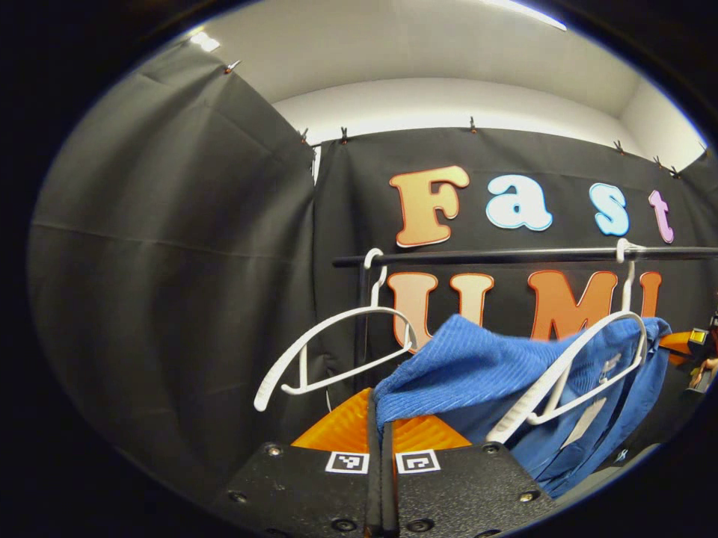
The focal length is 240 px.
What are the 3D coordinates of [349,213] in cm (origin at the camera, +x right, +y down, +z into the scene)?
(-3.7, -23.5, 86.9)

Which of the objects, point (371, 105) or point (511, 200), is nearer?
point (511, 200)

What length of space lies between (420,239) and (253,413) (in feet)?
2.622

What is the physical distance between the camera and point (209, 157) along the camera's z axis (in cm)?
45.4

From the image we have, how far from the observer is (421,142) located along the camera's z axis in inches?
30.98

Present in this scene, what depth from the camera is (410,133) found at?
0.806 m

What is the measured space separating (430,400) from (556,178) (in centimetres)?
93.0

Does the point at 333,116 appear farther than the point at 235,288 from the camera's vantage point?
Yes

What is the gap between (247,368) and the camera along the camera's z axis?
54.2 cm

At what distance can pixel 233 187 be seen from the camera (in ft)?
1.809

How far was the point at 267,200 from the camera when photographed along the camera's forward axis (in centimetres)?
67.8

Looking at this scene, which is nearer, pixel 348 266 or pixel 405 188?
pixel 348 266

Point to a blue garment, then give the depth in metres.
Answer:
(473, 370), 0.114 metres

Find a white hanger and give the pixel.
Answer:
(571, 373)

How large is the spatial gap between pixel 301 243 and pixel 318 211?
0.566ft

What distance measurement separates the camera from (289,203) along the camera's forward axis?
0.775 meters

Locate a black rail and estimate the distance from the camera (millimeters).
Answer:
[502,256], 240 millimeters

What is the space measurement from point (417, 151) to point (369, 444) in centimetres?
95.2

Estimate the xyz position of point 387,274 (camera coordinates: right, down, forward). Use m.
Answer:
(0.094, 0.021, 0.777)

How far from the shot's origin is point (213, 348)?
46.4 centimetres
